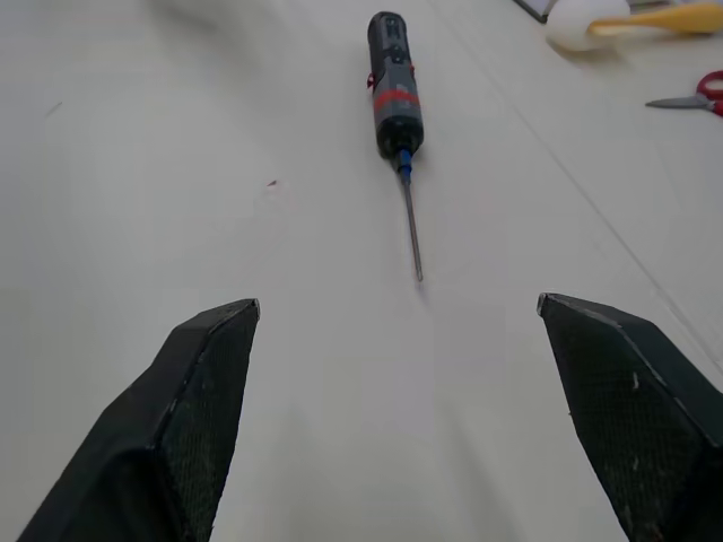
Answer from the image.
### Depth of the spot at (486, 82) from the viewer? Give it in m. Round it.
about 0.41 m

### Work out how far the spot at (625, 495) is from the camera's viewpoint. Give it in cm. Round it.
about 7 cm

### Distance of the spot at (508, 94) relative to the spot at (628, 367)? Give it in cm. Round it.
about 39 cm

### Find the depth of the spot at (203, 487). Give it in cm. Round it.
about 7 cm

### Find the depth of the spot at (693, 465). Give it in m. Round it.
about 0.06 m

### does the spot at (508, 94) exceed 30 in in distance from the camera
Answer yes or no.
no

